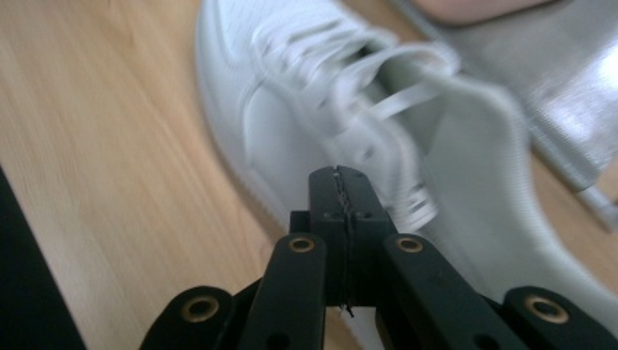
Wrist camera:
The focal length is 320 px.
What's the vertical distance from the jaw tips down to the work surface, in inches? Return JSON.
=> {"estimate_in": 3.3}
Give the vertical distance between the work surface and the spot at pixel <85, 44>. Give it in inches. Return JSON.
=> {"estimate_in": 0.0}
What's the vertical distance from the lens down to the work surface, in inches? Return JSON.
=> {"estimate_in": 7.5}
